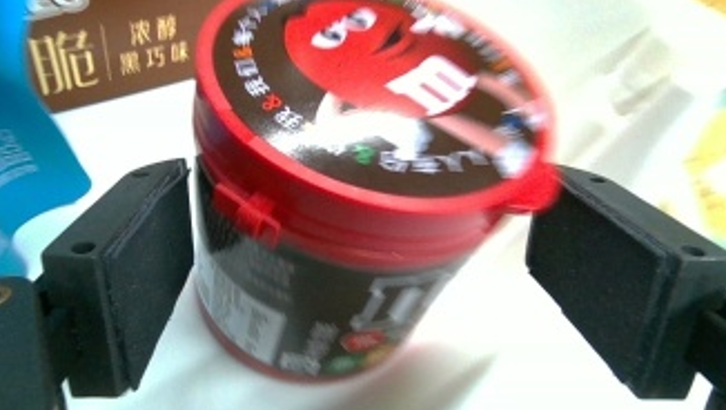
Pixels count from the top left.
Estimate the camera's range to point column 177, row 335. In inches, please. around 4.8 in
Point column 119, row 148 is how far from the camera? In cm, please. around 15.1 cm
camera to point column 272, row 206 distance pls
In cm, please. around 6.6 cm
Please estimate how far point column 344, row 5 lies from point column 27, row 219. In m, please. around 0.105 m
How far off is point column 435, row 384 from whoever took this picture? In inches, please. around 5.2 in
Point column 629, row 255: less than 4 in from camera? yep
